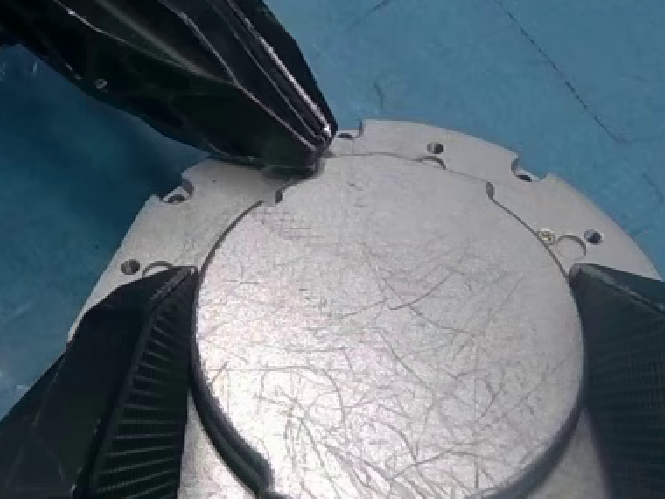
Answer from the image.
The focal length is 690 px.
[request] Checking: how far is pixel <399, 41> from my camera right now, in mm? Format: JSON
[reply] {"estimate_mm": 206}
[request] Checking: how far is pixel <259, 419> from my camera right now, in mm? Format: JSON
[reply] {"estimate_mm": 89}
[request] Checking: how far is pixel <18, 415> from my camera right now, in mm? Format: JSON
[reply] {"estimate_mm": 67}
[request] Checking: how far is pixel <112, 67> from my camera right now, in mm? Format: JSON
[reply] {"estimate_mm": 112}
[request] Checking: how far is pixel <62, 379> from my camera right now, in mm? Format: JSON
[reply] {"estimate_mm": 71}
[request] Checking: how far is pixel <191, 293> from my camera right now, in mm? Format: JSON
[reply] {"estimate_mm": 99}
